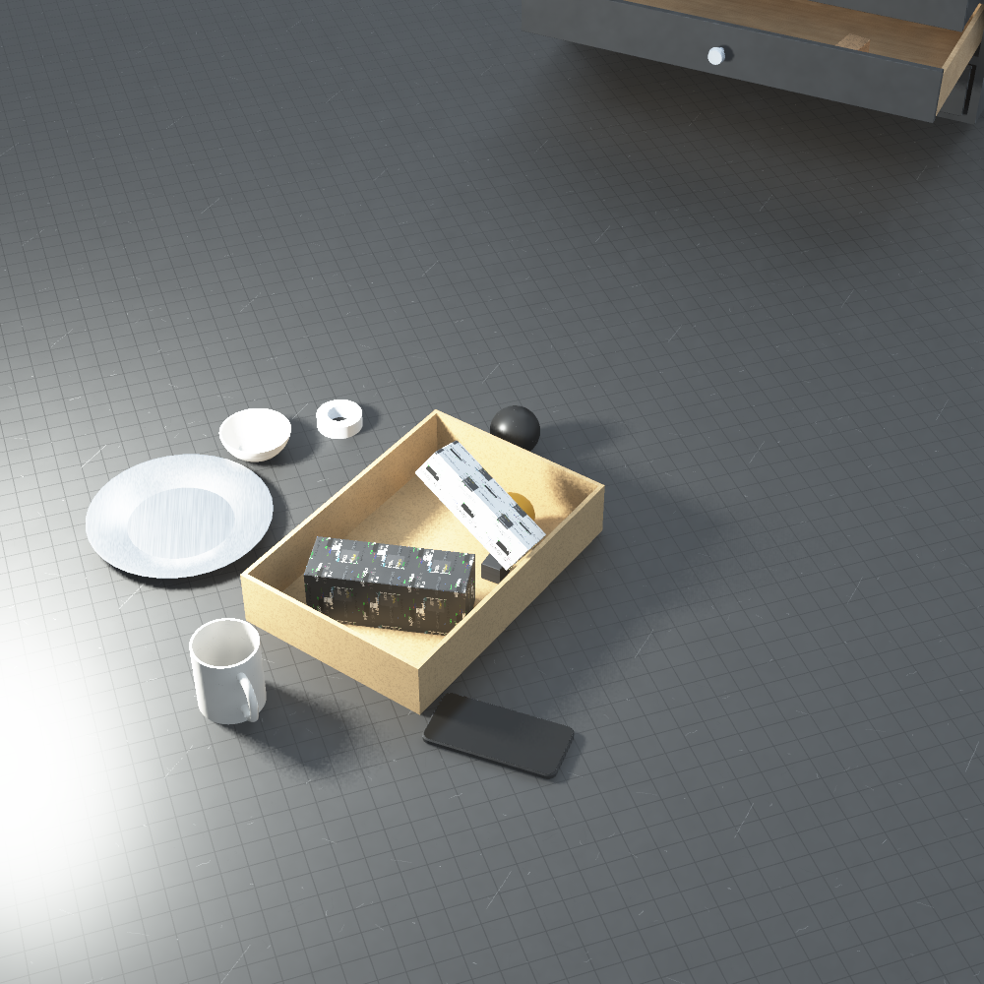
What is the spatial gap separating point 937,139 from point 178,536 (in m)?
1.497

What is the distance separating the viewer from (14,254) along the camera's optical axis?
2.751m

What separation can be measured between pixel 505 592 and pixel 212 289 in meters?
0.826

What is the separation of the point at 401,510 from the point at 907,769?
71.1cm

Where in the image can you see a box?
[480,504]

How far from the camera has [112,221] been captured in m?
2.819

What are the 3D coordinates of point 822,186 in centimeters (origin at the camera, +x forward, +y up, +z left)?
(289.6, 48.8, -52.8)

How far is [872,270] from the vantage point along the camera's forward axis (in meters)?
2.718

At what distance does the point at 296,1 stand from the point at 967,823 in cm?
212.2

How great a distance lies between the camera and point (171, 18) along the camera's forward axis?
131.43 inches

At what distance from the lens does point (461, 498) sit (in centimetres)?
213.9

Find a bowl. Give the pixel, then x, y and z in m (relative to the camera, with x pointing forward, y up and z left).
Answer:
(255,434), at (2.415, 0.077, 0.315)

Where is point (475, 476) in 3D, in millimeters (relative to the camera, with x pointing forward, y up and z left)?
(2172, 18, 19)

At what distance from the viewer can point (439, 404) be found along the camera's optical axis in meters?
2.472

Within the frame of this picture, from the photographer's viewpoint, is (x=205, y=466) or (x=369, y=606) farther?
(x=205, y=466)

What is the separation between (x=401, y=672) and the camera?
2.021 meters

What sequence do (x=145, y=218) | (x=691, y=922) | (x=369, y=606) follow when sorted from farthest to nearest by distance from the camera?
(x=145, y=218)
(x=369, y=606)
(x=691, y=922)

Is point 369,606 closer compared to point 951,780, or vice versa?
point 951,780

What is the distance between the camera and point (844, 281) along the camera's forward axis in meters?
2.694
